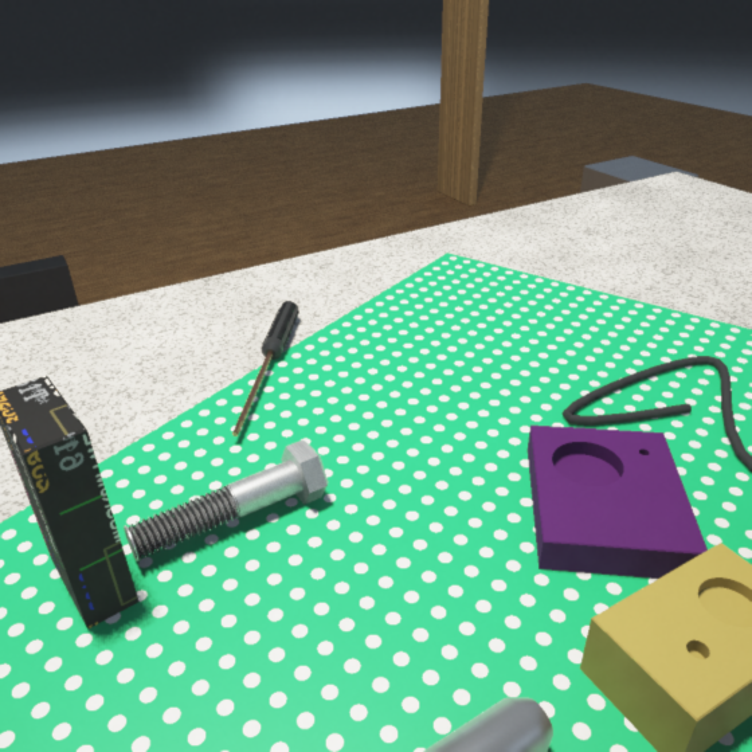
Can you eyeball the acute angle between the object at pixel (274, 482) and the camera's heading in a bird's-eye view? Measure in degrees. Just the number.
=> 58
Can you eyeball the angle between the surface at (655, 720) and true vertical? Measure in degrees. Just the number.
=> 0
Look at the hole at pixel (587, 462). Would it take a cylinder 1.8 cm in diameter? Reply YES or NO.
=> YES
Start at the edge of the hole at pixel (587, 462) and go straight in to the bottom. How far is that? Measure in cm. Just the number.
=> 0.8
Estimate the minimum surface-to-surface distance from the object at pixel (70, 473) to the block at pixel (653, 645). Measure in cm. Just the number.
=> 17.0
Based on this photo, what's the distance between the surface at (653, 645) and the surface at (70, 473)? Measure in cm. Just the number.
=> 19.9
